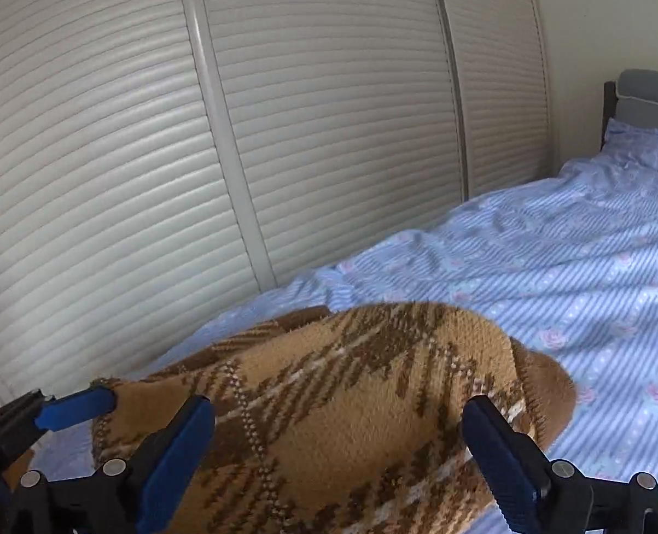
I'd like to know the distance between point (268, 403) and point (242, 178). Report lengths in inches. The straight-line distance between point (268, 403) and point (242, 178) is 29.3 inches.
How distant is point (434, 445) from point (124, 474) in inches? The distance separating point (124, 474) and point (434, 445) is roughly 4.7 inches.
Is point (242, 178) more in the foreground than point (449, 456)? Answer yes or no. No
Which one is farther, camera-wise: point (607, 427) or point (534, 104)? Ranking point (607, 427) and point (534, 104) by depth, the farther comes out as point (534, 104).
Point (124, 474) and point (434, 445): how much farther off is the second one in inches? Taking point (124, 474) as the reference, point (434, 445) is farther away by 2.4 inches.
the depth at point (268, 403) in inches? Point (268, 403) has a depth from the camera of 6.2 inches.
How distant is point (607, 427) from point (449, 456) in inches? The distance of point (449, 456) from point (607, 427) is about 5.2 inches.
